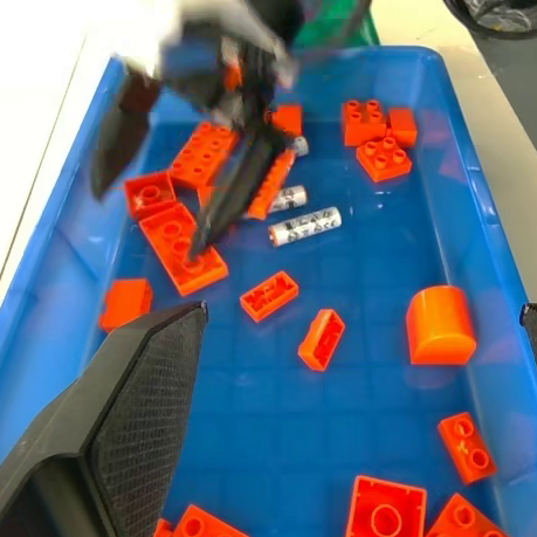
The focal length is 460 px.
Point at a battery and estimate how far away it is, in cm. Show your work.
Pixel: (290, 231)
Edges: (269, 237), (340, 215)
Size in the image = √((340 - 269)² + (237 - 215)²) = 74 px
Real size ≈ 4.7 cm
Depth = focal length × real size / size in the image = 460 × 4.7 / 74 = 29.2 cm
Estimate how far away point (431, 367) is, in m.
0.25
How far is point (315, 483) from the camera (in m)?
0.21
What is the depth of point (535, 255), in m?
0.30
